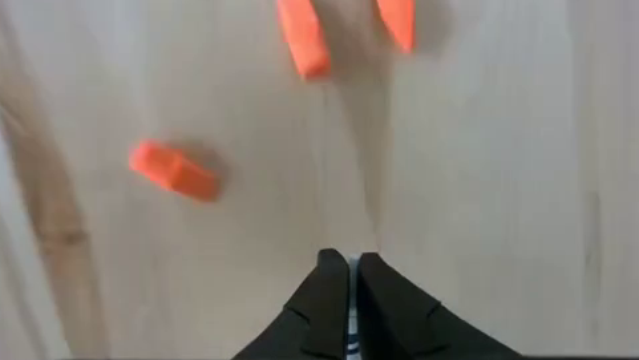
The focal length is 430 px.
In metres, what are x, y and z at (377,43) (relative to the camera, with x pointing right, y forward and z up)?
(0.017, 0.125, 0.039)

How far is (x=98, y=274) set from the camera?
12.6 cm

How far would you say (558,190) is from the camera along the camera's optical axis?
0.450 ft

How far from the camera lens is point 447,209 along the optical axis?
0.441ft

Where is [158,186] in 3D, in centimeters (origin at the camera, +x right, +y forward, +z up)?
(-4.7, 12.5, -0.2)

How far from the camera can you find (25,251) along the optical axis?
0.12m

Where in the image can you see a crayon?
(350, 356)

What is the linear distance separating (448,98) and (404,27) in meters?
0.03

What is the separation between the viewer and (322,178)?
0.13m

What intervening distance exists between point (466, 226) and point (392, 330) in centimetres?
7.9

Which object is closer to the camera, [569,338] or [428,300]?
[428,300]

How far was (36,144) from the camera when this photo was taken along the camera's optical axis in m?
0.12

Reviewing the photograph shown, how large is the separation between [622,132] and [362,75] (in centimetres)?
8.5

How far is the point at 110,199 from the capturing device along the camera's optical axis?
12.4 centimetres

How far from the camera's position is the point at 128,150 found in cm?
12.2

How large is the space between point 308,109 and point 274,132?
12 mm
